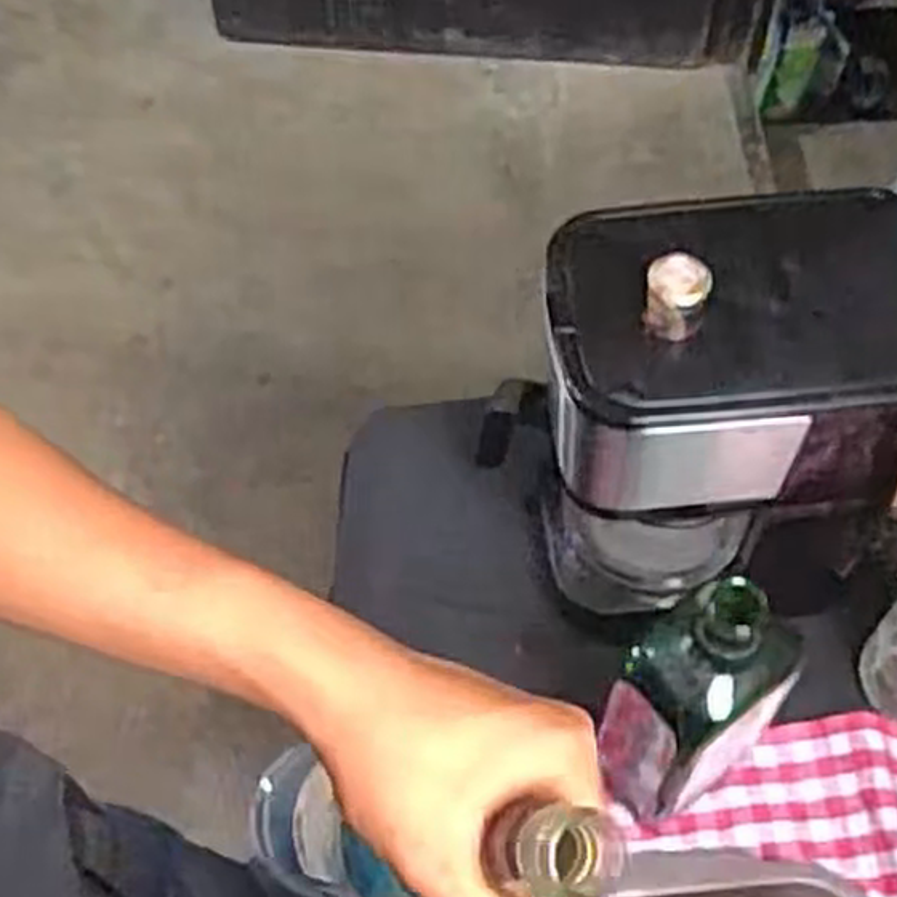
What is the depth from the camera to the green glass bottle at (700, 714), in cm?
64.4
